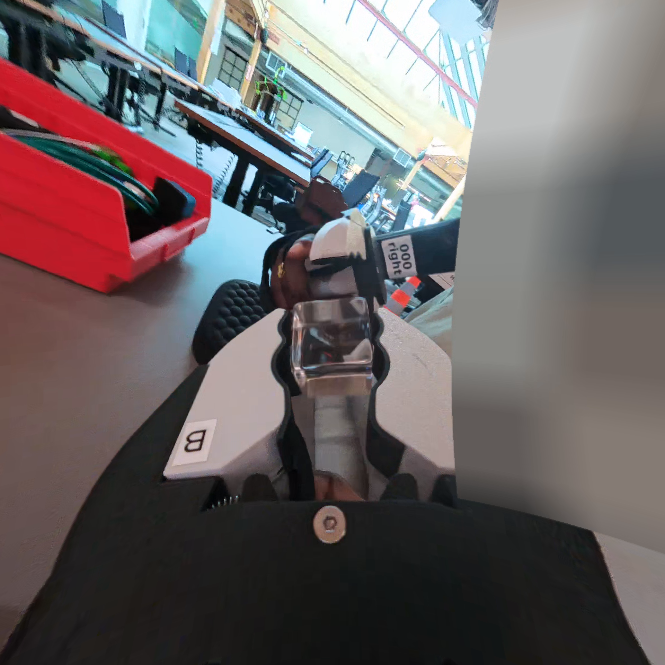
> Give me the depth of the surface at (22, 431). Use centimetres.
roughly 15.3 centimetres
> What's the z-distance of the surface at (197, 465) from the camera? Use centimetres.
roughly 6.3 centimetres
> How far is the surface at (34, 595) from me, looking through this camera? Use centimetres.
roughly 11.5 centimetres
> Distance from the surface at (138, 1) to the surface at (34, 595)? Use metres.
roughly 7.506 metres
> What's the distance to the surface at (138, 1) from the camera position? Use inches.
roughly 174.6 inches
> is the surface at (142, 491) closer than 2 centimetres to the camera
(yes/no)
no
